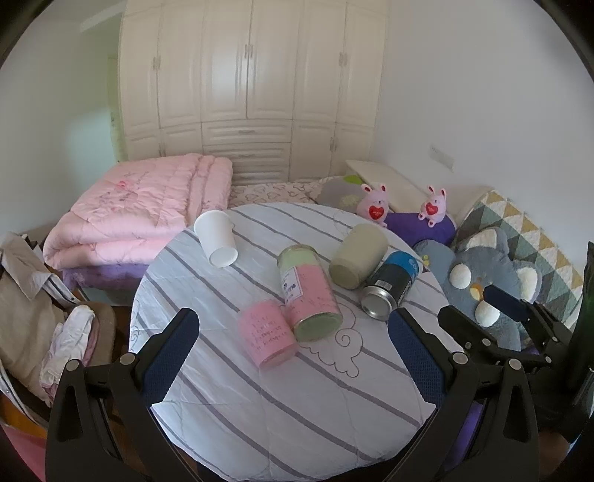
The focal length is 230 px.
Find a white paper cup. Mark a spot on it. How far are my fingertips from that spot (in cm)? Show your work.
Where the fingertips would meet: at (291, 303), depth ≈ 13.1 cm
White paper cup: at (216, 237), depth ≈ 36.8 cm
Forward = object depth - fingertip depth = 36.8 - 13.1 = 23.7 cm
Right of the fingertips ≈ -12.5 cm
Down from the fingertips ≈ -4.5 cm
Straight-line distance = √(forward² + right² + down²) = √(23.7² + (-12.5)² + (-4.5)²) = 27.2 cm
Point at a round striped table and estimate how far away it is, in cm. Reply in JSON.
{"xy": [281, 419], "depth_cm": 20.0}
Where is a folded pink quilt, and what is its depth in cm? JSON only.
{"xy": [141, 207], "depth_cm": 83.7}
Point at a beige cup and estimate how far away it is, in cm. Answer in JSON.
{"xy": [358, 261], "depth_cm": 34.0}
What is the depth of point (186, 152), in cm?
178.7
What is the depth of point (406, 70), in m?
1.237
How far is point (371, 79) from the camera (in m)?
1.593
